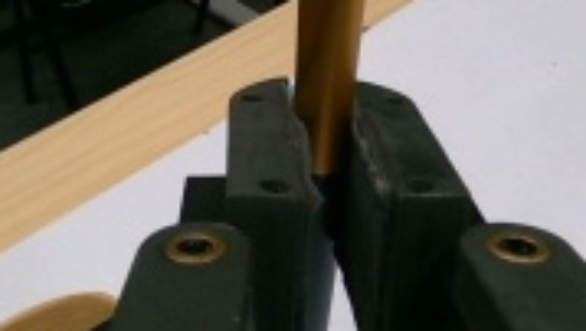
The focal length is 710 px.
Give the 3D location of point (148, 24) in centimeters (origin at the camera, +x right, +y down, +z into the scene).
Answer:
(-35.2, -34.3, 171.0)

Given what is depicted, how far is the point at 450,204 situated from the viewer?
0.08 meters

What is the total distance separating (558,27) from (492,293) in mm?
442

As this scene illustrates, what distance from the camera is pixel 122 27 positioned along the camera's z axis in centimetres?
169.8

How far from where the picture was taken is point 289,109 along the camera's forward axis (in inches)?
3.95

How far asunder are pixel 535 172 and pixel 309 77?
303mm

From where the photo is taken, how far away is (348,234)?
0.327 feet

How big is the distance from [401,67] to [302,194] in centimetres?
37.7

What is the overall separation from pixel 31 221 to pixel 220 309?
0.36m

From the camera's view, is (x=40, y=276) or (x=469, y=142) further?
(x=469, y=142)

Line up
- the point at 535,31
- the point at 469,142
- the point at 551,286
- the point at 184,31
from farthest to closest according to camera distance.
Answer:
the point at 184,31
the point at 535,31
the point at 469,142
the point at 551,286

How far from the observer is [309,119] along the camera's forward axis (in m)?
0.10

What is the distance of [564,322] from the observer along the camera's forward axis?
0.212 ft

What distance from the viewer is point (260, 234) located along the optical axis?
81mm

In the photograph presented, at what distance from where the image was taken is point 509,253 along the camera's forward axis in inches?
2.96

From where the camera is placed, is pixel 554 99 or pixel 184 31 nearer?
pixel 554 99

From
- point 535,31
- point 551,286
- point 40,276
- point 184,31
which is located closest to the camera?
point 551,286

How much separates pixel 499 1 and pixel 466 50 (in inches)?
2.64

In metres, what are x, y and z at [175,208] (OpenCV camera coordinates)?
(-0.062, 0.022, 0.370)

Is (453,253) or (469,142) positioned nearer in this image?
(453,253)

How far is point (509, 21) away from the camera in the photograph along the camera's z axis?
47.9 cm

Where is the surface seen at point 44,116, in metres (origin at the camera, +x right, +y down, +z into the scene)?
(-0.533, -0.105, 1.500)

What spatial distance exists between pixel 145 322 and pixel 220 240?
14 mm
